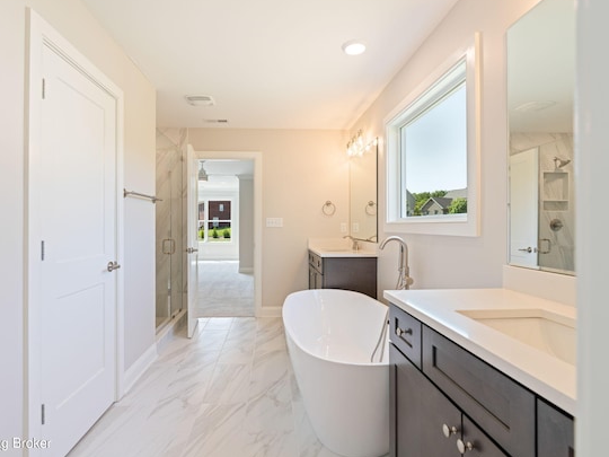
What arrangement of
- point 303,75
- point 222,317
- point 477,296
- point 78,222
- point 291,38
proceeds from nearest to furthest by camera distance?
point 477,296, point 78,222, point 291,38, point 303,75, point 222,317

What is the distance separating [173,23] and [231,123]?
1.83 meters

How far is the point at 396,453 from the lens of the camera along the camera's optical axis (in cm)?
130

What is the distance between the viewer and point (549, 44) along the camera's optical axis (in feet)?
3.81

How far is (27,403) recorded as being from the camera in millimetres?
1211

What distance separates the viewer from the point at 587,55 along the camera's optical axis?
0.29 meters

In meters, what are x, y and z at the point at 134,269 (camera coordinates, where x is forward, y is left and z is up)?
(2.25, 1.26, -0.30)

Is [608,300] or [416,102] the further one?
[416,102]

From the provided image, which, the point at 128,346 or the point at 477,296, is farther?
the point at 128,346

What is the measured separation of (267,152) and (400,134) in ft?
5.63

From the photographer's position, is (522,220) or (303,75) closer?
(522,220)

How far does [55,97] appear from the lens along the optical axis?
1.39 m

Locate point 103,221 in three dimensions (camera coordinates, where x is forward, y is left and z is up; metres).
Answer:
(1.79, 1.20, 0.04)

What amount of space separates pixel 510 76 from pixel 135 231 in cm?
239

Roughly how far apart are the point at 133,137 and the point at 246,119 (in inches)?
59.0

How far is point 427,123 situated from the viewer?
219 cm

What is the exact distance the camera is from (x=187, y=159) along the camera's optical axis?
3.03 metres

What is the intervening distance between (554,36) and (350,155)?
8.65 ft

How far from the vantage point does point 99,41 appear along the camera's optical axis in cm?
176

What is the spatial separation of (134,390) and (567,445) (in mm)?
2329

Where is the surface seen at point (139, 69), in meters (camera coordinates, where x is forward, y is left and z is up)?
(2.28, 1.25, 1.20)

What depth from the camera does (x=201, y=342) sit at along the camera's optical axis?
301cm

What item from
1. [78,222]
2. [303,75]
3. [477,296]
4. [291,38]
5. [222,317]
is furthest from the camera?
[222,317]
